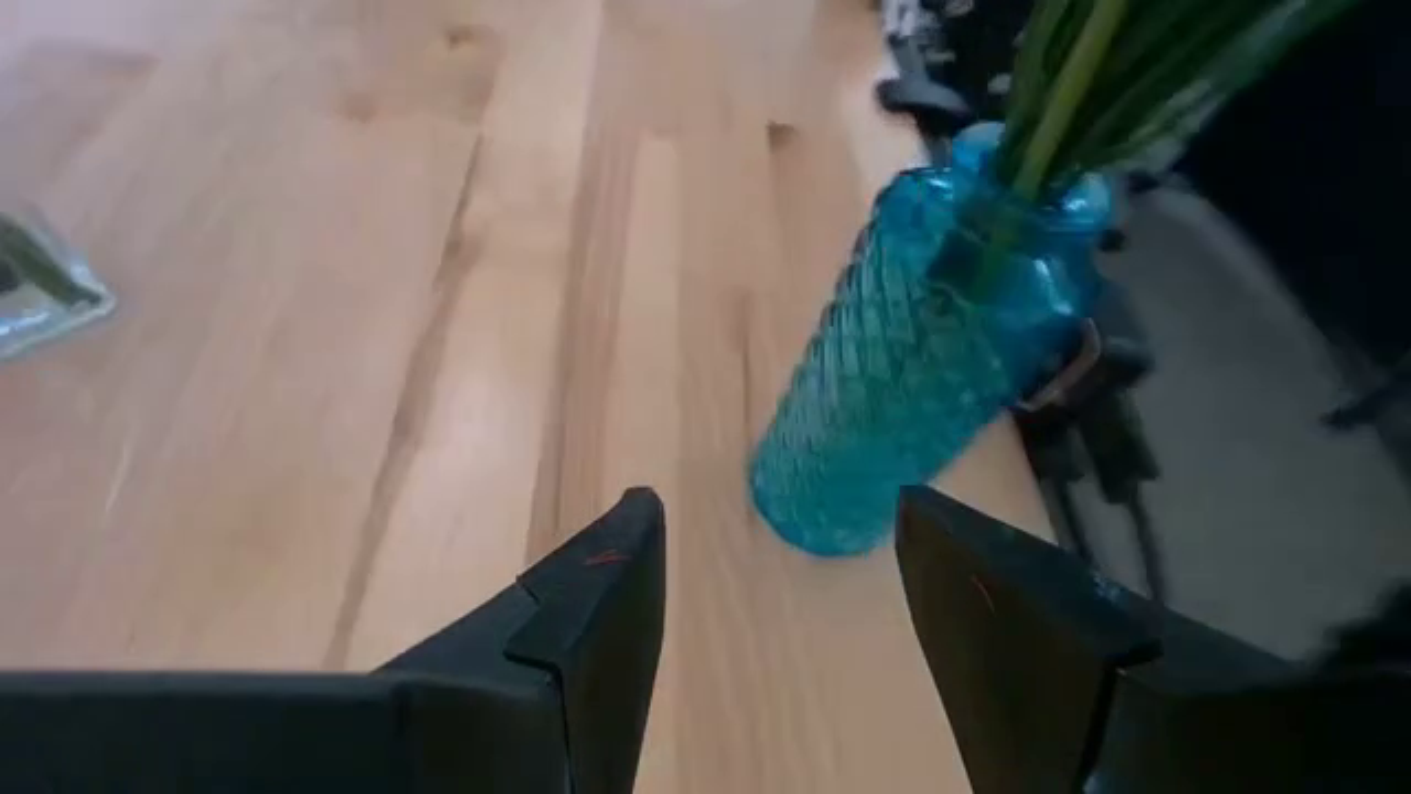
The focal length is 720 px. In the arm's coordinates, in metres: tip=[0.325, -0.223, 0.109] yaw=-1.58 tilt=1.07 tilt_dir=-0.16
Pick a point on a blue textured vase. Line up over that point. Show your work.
Blue textured vase: pixel (966, 285)
Where the gripper would land: (633, 738)
Error right in the image ~ 0.047 m
Error up in the image ~ 0.067 m
Image right, in the arm's axes = (cos(yaw), sin(yaw)) = (cos(-1.58), sin(-1.58)) = (-0.009, -1.000)
Image up, in the arm's axes = (-sin(yaw), cos(yaw)) = (1.000, -0.009)
Move = error right * image right + error up * image up = 0.047 * (-0.009, -1.000) + 0.067 * (1.000, -0.009) = (0.067, -0.048) m
Target = tip + move = (0.325, -0.223) + (0.067, -0.048) = (0.392, -0.271) m
Distance to move = sqrt(0.067**2 + (-0.048)**2) = 0.082 m
Lined up before the move (within 0.02 m)? 0.082 >= 0.02, so no
